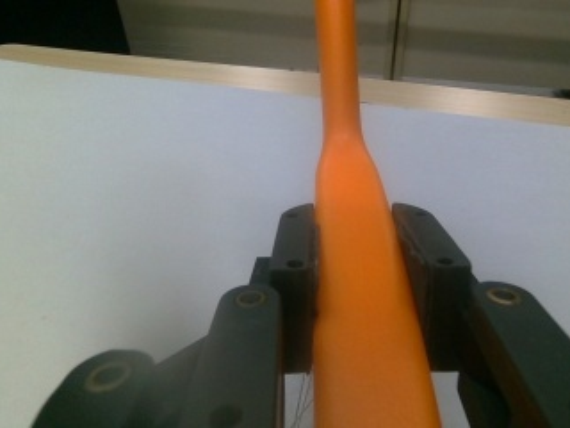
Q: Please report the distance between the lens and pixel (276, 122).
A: 0.319 metres.
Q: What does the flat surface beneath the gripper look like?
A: White with a light wood-coloured edge
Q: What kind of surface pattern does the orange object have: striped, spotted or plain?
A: Plain
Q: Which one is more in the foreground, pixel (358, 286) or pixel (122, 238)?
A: Pixel (358, 286).
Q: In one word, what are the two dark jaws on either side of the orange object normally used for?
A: Gripping
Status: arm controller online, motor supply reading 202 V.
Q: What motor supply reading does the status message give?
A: 202 V
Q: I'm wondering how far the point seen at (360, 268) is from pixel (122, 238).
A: 0.178 metres.
